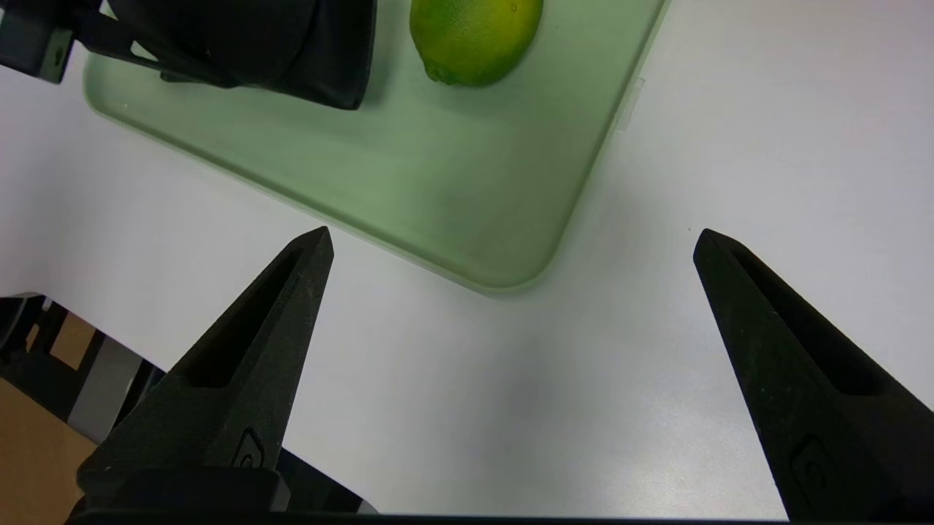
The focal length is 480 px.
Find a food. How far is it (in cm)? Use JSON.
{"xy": [471, 33], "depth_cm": 22.7}
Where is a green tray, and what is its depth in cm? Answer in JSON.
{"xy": [446, 170], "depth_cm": 28.1}
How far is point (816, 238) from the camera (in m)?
0.230
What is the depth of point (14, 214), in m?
0.372
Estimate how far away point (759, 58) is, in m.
0.245
